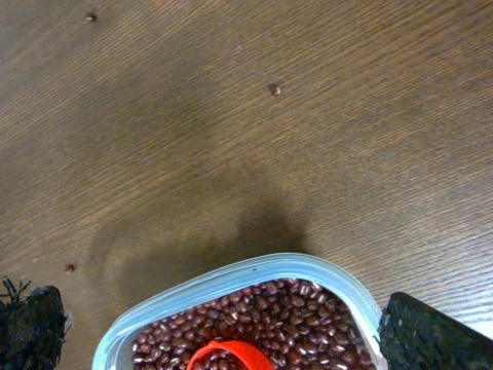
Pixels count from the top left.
[INFO] the scoop target offset from the gripper tips: 0.8 centimetres right, then 9.5 centimetres down, then 6.2 centimetres forward.
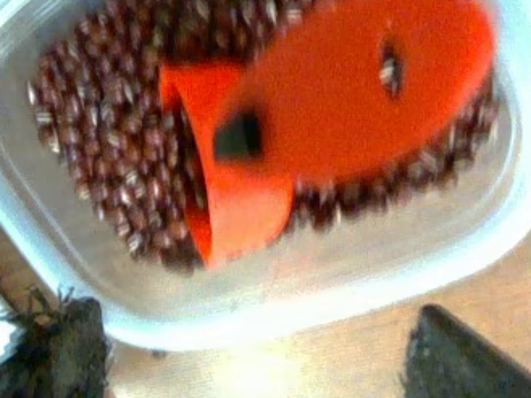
[INFO] the scoop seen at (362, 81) target offset from the gripper tips: 2.2 centimetres right, then 3.4 centimetres up, then 4.0 centimetres forward.
